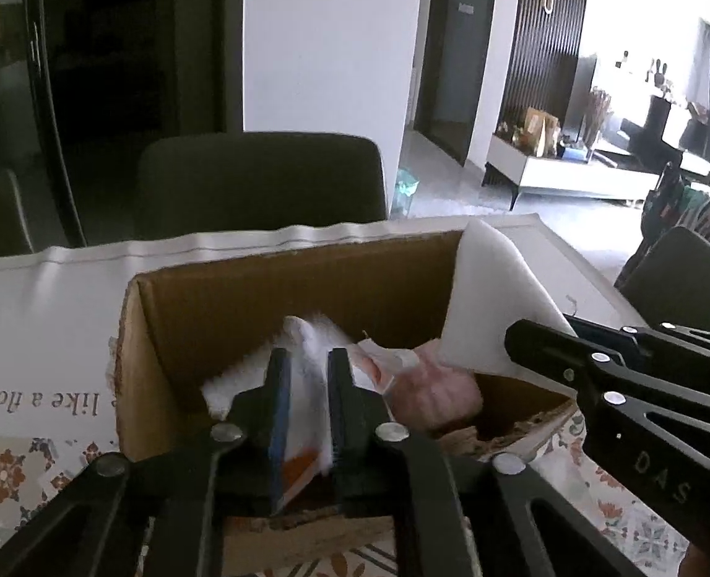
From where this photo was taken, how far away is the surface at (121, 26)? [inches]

35.9 in

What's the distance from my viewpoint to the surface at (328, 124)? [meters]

1.249 m

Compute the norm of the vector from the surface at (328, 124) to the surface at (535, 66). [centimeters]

185.4 cm

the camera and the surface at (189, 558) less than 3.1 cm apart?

nope

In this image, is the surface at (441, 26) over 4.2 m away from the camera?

nope

